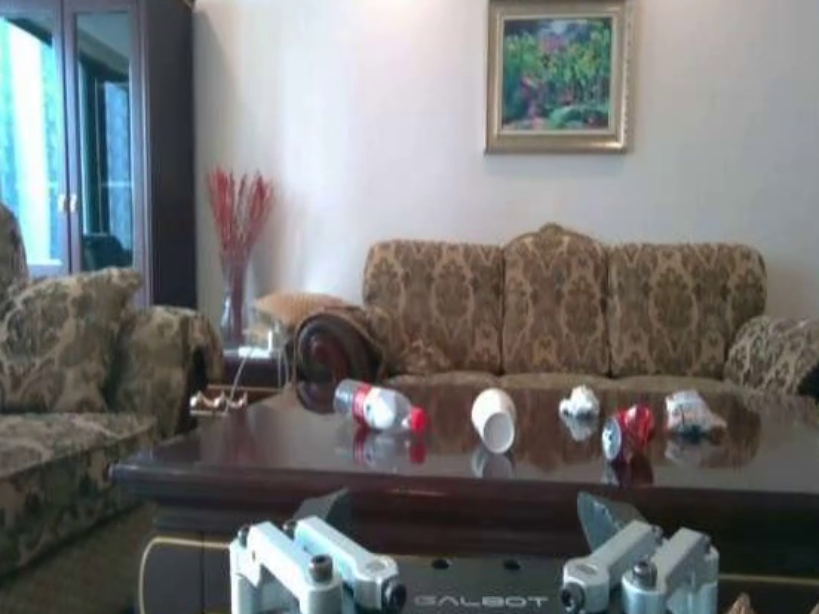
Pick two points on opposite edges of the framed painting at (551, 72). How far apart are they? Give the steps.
Real size: about 83.7 cm
Edges: (487, 72), (631, 72)
Size in pixels = 631 - 487 = 144 px
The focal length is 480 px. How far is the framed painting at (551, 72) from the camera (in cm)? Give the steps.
Depth = focal length * real size / size in pixels = 480 * 83.7 / 144 = 279.0 cm
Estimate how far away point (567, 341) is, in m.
2.543
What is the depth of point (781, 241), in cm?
275.2
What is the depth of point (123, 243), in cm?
280.6
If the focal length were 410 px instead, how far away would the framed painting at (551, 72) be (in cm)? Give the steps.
Depth = focal length * real size / size in pixels = 410 * 83.7 / 144 = 238.3 cm
